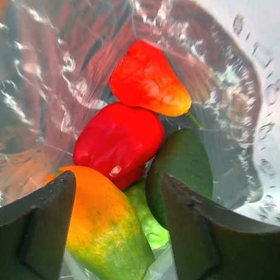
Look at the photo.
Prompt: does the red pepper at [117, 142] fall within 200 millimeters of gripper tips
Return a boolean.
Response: true

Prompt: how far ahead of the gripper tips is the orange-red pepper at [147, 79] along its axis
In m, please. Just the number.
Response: 0.109

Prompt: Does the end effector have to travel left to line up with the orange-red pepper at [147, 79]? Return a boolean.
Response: false

